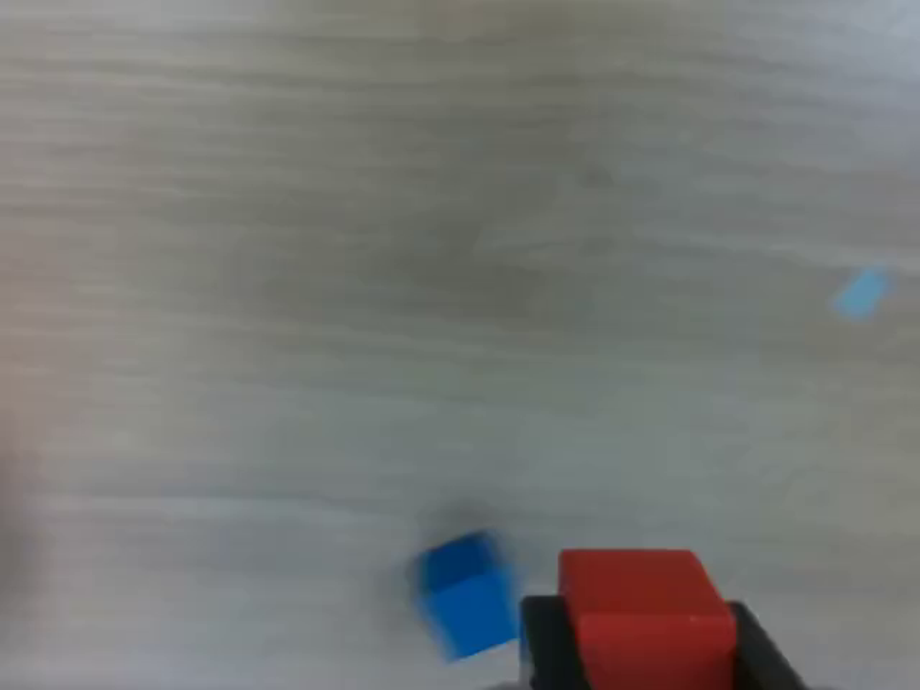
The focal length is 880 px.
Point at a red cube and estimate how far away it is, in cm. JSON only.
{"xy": [653, 626], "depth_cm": 13.7}
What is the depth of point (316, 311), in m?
0.262
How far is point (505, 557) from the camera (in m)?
0.292
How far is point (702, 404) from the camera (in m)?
0.276
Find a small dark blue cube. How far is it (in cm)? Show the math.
Pixel: (465, 578)
Edge pixels: (448, 542), (488, 647)
Apparent size = sqrt((488 - 448)^2 + (647 - 542)^2) = 112 px
Real size: about 3.5 cm
Depth = focal length * real size / apparent size = 880 * 3.5 / 112 = 27.5 cm
